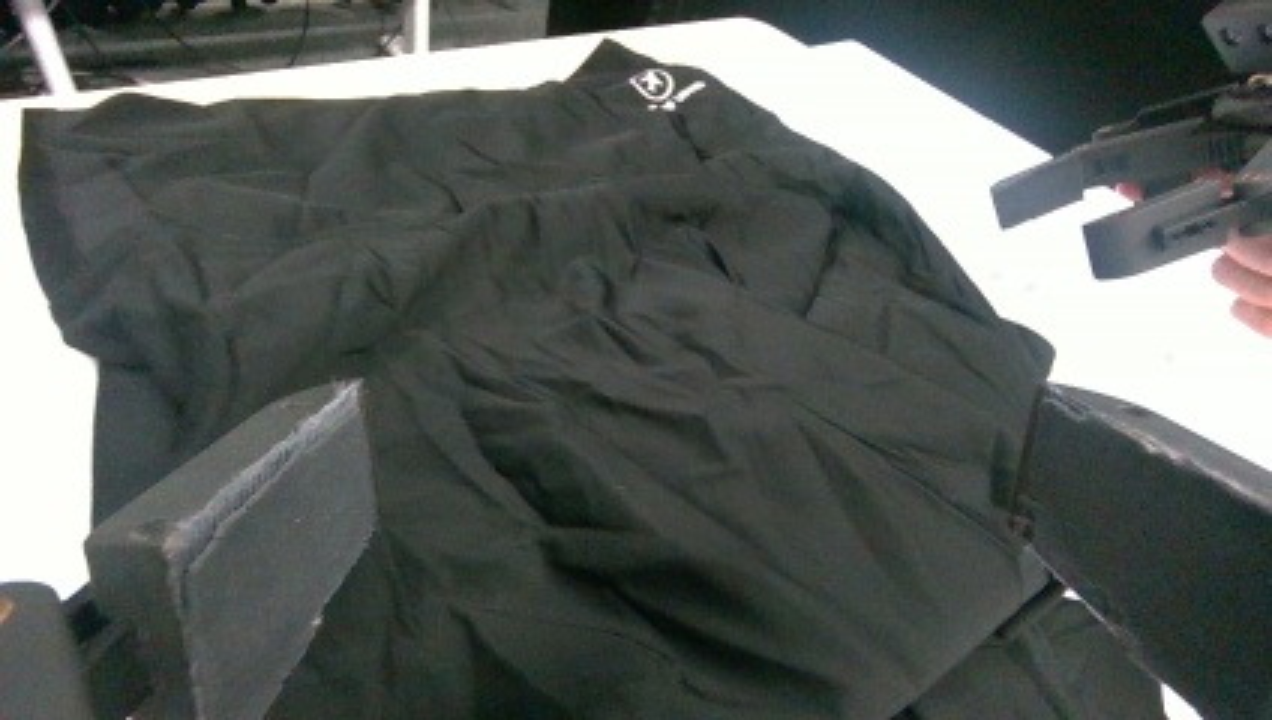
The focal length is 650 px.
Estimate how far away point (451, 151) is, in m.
0.278
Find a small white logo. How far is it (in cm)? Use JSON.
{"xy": [655, 82], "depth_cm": 34.8}
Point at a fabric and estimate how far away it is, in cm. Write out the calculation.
Position in the image: (703, 379)
Edge pixels: (103, 389), (1045, 374)
Size in the image = √((1045 - 103)² + (389 - 374)²) = 942 px
Physical size ≈ 33.5 cm
Depth = focal length × physical size / size in the image = 650 × 33.5 / 942 = 23.1 cm
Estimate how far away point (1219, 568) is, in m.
0.062
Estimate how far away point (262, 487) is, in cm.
6.3
